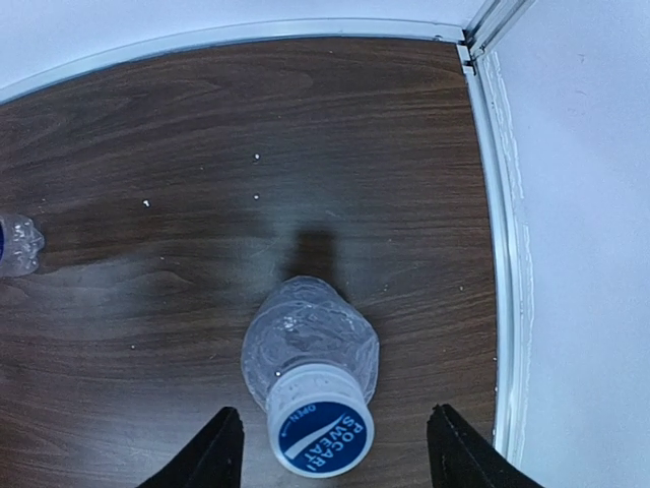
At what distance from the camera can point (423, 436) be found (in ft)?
0.982

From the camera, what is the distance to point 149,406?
10.95 inches

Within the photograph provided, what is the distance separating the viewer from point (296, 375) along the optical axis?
0.097 meters

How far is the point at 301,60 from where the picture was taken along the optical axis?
0.309 metres

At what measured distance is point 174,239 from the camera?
0.952 ft

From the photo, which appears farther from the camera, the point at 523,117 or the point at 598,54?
the point at 523,117

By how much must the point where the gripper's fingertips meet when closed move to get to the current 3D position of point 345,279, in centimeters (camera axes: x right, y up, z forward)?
(1.2, 2.2, 20.9)

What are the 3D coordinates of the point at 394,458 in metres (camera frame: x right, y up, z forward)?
(0.065, -0.216, 0.295)

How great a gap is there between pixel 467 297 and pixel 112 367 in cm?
35.5

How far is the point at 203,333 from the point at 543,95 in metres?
0.401

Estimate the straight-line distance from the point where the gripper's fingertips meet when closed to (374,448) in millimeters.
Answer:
254

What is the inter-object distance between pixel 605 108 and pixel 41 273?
55.5cm

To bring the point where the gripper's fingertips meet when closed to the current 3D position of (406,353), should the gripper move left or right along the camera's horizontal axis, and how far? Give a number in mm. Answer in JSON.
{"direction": "right", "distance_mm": 69}

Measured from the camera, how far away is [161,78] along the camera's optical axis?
297mm

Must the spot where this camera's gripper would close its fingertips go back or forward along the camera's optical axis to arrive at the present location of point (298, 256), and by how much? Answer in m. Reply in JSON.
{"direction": "forward", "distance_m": 0.207}

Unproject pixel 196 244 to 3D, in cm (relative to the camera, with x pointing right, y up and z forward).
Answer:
(-11.9, -0.2, 29.2)

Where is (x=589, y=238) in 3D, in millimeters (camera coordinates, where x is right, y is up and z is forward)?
(228, 3, 244)

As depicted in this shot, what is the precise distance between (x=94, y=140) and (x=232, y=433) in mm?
334

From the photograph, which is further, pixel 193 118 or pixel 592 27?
pixel 193 118

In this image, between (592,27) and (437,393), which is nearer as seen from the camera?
(592,27)

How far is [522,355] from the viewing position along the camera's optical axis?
1.027 feet

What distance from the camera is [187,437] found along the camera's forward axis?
27.9cm

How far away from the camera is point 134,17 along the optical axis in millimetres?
262

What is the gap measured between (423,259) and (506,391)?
0.569 feet

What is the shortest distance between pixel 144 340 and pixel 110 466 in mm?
168
